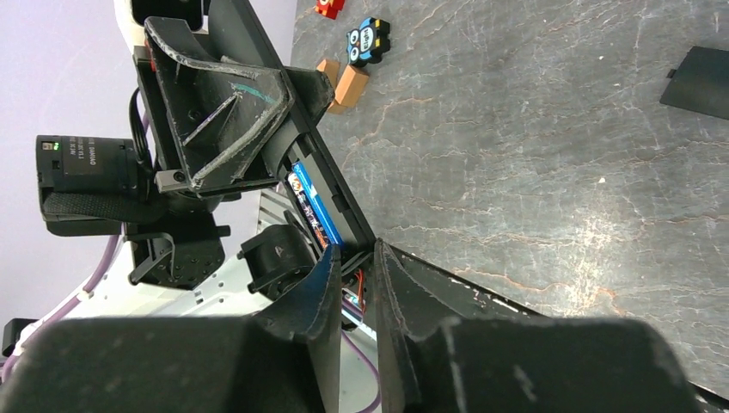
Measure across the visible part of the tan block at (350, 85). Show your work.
True size: about 5.3 cm
Opposite edges: (342, 105), (358, 69)
Size in the image = sqrt((358 - 342)^2 + (105 - 69)^2) = 39 px
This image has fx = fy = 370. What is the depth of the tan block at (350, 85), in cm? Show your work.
Depth = focal length * true size / size in the image = 370 * 5.3 / 39 = 50.3 cm
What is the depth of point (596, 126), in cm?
29.3
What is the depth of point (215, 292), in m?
0.421
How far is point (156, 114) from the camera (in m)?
0.204
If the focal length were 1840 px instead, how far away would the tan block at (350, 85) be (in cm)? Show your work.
Depth = focal length * true size / size in the image = 1840 * 5.3 / 39 = 250.1 cm
